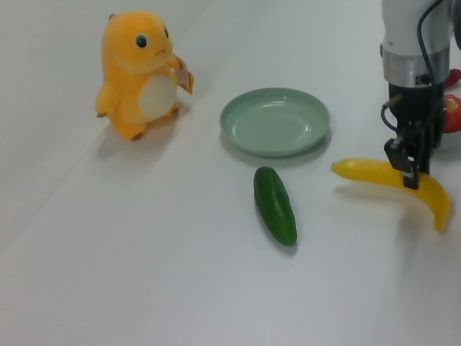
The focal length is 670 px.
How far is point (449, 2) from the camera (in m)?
0.865
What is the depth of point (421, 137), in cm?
95.5
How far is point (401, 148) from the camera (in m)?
0.936
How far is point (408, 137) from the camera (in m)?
0.946
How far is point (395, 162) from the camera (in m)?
0.964
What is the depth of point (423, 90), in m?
0.918
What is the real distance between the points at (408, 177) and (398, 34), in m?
0.232
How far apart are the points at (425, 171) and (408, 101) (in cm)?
15.3
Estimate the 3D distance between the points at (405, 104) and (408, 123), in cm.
3.1
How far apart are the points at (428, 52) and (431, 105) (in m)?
0.084
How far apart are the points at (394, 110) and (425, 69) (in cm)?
8.5
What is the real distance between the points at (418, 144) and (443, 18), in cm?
19.2
